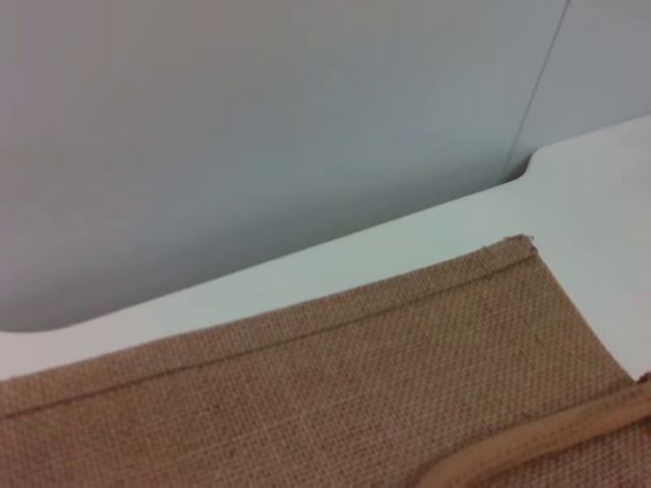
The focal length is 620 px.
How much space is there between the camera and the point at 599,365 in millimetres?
261

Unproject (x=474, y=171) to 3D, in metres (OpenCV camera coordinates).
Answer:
(0.107, -0.052, 0.427)

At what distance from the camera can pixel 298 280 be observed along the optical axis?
31.7 cm

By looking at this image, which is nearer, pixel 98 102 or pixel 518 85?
pixel 98 102

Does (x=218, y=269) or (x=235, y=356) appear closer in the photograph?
(x=235, y=356)

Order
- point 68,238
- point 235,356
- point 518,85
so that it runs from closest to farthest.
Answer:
point 235,356
point 68,238
point 518,85

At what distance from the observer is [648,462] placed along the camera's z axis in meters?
0.23

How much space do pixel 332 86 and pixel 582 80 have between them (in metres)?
0.22

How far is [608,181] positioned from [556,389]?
23.1 cm

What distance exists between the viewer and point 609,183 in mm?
426

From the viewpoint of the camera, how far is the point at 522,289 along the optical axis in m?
0.28

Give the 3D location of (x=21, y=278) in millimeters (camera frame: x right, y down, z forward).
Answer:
(-132, 14, 279)

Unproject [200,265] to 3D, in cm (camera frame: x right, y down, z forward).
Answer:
(-6.4, 1.1, 33.8)

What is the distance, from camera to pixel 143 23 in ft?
0.77

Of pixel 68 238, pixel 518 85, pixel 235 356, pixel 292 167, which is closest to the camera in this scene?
pixel 235 356

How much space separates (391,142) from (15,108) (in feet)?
0.66

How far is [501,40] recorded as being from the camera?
1.170ft

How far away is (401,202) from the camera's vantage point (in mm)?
403

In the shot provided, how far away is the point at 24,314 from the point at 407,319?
178 mm

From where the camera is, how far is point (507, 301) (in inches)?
10.95

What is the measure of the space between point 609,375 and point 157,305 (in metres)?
0.20

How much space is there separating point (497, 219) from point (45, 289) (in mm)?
255

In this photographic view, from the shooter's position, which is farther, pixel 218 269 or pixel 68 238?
pixel 218 269
